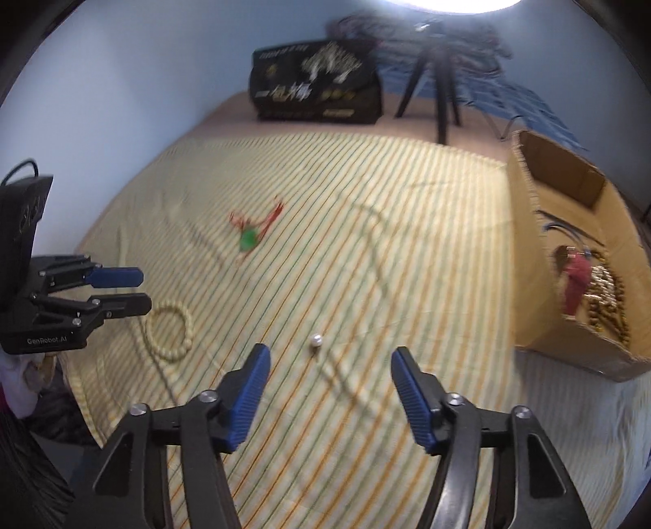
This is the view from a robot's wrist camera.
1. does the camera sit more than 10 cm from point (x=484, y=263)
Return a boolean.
True
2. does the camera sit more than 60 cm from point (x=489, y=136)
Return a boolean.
False
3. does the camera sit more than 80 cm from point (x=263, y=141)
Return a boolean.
False
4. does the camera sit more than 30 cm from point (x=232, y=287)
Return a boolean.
False
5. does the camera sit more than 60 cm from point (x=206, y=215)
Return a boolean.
False
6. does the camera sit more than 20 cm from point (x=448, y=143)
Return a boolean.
True
